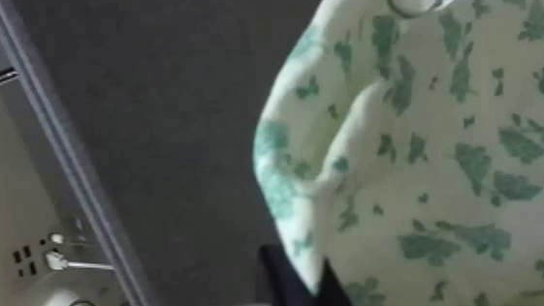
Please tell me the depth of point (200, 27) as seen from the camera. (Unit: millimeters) About 665 mm.
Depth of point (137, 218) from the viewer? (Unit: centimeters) 57.8 cm.
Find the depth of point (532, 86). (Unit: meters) It's 0.222 m away.
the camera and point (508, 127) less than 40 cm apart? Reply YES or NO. YES
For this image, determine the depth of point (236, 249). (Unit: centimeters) Looks like 65.2 cm.
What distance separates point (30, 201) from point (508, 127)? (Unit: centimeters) I'd say 73.5 cm.
